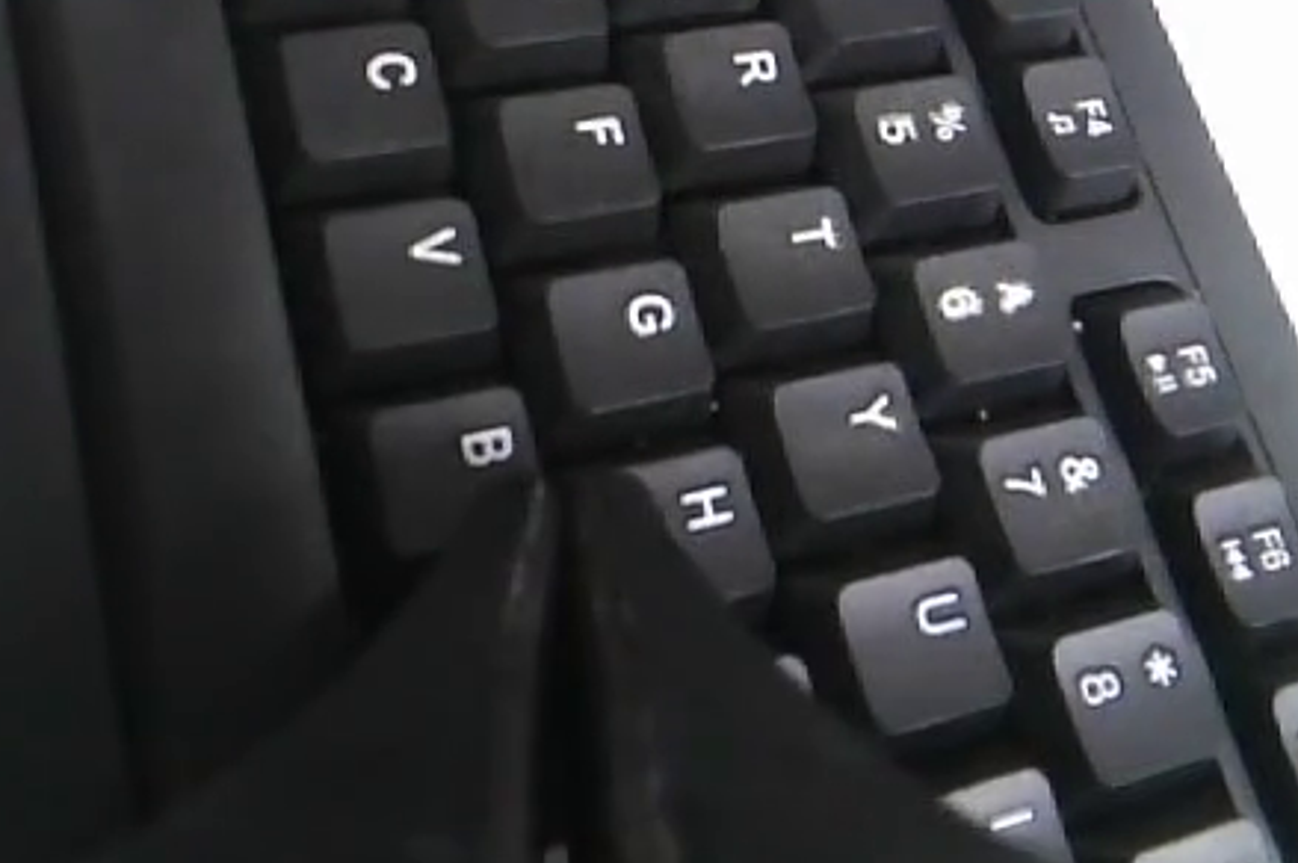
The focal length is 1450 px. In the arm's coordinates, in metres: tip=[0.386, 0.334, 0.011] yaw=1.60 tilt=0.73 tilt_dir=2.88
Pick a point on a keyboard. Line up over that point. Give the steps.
Keyboard: at (409, 60)
Going straight down, the gripper lands at: (541, 663)
Error right in the picture ≈ -0.013 m
Error up in the picture ≈ 0.056 m
Picture right, in the arm's axes = (cos(yaw), sin(yaw)) = (cos(1.60), sin(1.60)) = (-0.029, 1.000)
Picture up, in the arm's axes = (-sin(yaw), cos(yaw)) = (-1.000, -0.029)
Move = error right × picture right + error up × picture up = -0.013 × (-0.029, 1.000) + 0.056 × (-1.000, -0.029) = (-0.056, -0.015) m
Target = tip + move = (0.386, 0.334) + (-0.056, -0.015) = (0.330, 0.319) m
Length of the move = √((-0.056)² + (-0.015)²) = 0.058 m
Lined up to begin with (within 0.02 m)? 0.058 ≥ 0.02, so no
